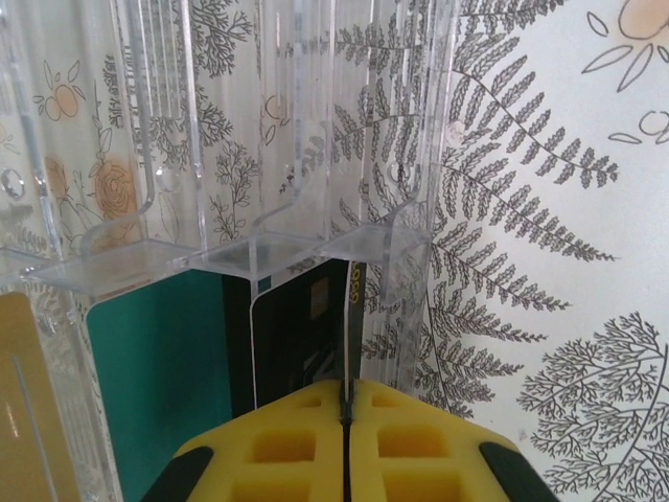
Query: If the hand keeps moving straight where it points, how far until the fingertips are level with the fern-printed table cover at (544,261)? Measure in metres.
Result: 0.035 metres.
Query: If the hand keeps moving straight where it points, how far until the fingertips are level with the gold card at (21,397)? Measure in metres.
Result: 0.008 metres.
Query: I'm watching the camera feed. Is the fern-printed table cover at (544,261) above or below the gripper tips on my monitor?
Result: In the picture, the fern-printed table cover at (544,261) is above the gripper tips.
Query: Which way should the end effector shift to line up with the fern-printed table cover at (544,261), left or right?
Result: Pretty sure it's right.
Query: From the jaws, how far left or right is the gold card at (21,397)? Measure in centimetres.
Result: Roughly 8.4 centimetres to the left.
